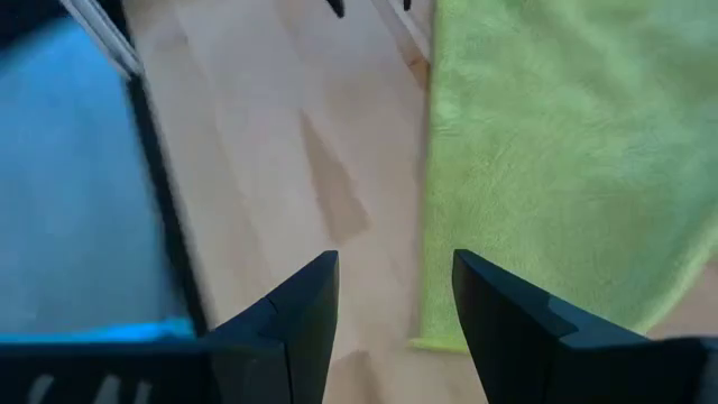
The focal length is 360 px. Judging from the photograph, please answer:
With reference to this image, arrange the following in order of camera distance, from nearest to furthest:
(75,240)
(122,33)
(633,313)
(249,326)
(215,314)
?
(249,326) < (633,313) < (215,314) < (75,240) < (122,33)

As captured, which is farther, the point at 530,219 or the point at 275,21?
the point at 275,21

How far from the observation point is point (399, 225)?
0.831ft

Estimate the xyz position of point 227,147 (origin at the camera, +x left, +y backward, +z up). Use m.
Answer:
(0.116, -0.303, 0.046)

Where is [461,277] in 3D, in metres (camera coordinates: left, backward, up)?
(-0.025, -0.097, -0.020)

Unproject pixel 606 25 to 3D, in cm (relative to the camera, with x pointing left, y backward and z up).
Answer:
(-17.1, -25.8, 12.7)

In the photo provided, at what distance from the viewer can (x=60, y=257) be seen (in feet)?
1.03

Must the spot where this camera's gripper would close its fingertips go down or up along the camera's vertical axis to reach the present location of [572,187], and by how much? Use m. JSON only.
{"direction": "up", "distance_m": 0.028}

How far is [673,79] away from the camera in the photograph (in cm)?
23.8

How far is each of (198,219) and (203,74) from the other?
0.14 metres

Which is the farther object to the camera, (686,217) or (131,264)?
(131,264)

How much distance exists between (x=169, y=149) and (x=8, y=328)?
0.659ft

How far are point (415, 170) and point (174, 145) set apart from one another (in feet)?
0.69

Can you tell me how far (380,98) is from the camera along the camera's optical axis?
0.928ft

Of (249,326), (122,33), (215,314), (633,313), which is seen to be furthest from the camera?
(122,33)

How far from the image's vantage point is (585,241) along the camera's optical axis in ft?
0.74

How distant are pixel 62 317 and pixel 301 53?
11.62 inches

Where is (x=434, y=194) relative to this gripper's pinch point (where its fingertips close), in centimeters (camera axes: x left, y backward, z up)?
(-3.7, -14.4, 2.4)

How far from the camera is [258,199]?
284mm

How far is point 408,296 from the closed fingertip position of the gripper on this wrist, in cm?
13.8

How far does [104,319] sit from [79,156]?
159mm

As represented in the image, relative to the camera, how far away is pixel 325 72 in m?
0.30

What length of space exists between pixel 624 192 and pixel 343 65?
22.1cm

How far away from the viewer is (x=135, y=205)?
0.31 m

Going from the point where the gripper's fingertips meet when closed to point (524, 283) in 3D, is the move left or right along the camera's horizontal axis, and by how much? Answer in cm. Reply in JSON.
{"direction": "right", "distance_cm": 2.5}

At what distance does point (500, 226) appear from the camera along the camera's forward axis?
0.24 metres
